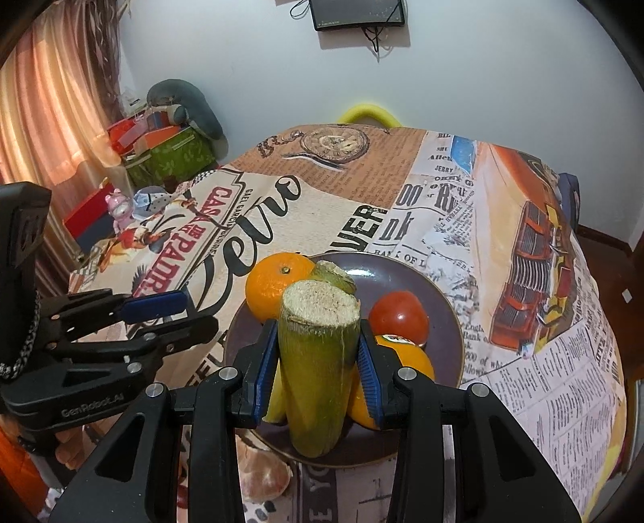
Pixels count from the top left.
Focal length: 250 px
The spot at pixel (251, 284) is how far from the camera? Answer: Roughly 19.7 centimeters from the viewpoint.
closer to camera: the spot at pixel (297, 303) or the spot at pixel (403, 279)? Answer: Closer: the spot at pixel (297, 303)
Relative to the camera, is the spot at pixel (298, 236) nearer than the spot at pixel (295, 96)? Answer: Yes.
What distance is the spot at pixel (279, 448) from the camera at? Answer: It's 13.5 centimeters away.
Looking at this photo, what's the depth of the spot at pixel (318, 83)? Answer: Looks like 97.7 centimeters.
